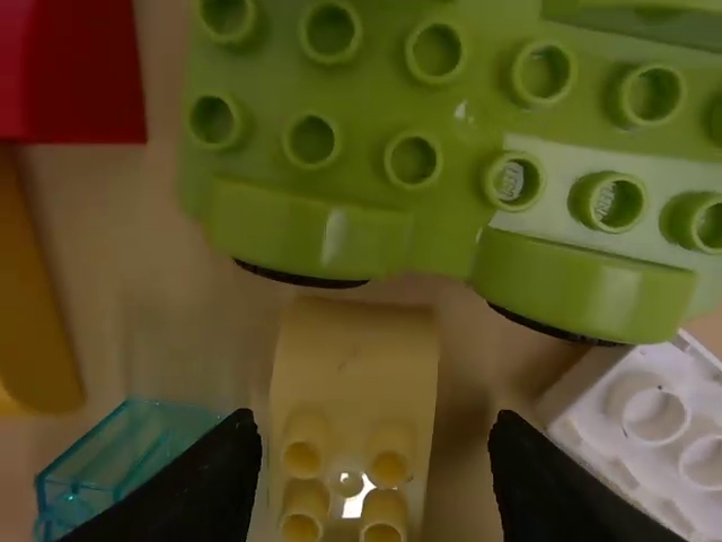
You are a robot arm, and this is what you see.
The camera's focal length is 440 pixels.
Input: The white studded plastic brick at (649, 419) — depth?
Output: around 9.0 centimeters
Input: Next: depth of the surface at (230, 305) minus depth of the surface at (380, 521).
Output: around 2.4 centimeters
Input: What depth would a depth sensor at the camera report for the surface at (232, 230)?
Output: around 7.1 centimeters
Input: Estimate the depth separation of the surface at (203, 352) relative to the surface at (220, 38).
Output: around 3.9 centimeters
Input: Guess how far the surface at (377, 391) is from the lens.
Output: around 8.1 centimeters
